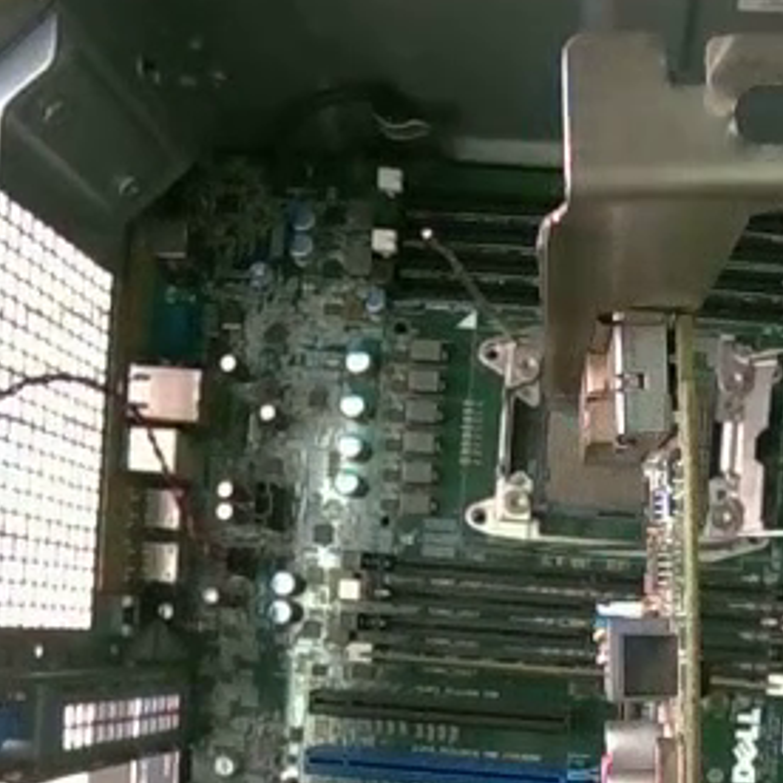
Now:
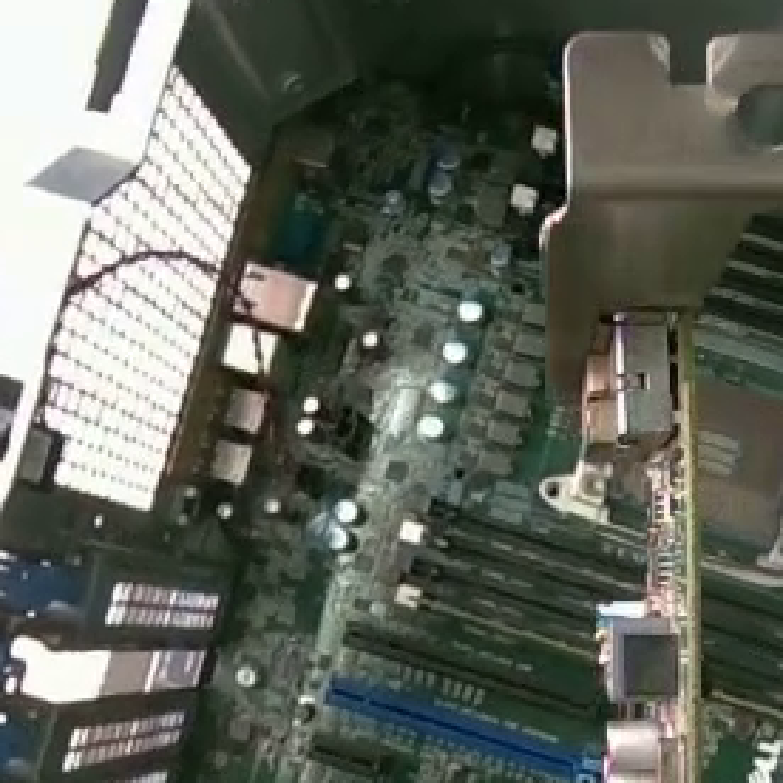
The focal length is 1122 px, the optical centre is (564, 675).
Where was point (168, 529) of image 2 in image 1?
[114, 641]
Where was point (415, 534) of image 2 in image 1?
[354, 591]
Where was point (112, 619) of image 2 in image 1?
[71, 744]
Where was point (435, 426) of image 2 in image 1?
[350, 482]
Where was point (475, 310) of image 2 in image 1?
[362, 360]
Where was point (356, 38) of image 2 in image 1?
[180, 126]
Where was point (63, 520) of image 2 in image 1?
[0, 660]
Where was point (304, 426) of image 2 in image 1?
[224, 511]
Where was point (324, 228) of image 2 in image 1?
[199, 315]
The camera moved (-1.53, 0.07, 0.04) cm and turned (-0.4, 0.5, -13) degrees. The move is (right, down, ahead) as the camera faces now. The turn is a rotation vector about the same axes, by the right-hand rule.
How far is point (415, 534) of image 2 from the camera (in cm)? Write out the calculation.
Same point in image 1: (354, 591)
Lens distortion: small
With the camera's turn undone = (354, 591) rotated by (0.4, -0.5, 13) degrees = (369, 537)
Disparity in x = 369 − 415 = -46 px
Pixels from centre = 369 − 564 = -195 px
Depth = (focal length × move right − pixels from centre × move ahead) ÷ disparity = (1122 × (-1.53) − (-195) × 0.04) ÷ (-46) = (-1716.66 − (-7.8)) ÷ (-46) = -1708.86 ÷ (-46) = 37.1 cm
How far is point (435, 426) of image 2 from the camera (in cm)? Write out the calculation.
Same point in image 1: (350, 482)
Lens distortion: small
With the camera's turn undone = (350, 482) rotated by (0.4, -0.5, 13) degrees = (390, 429)
Disparity in x = 390 − 435 = -45 px
Pixels from centre = 390 − 564 = -174 px
Depth = (focal length × move right − pixels from centre × move ahead) ÷ disparity = (1122 × (-1.53) − (-174) × 0.04) ÷ (-45) = (-1716.66 − (-6.96)) ÷ (-45) = -1709.7 ÷ (-45) = 38.0 cm
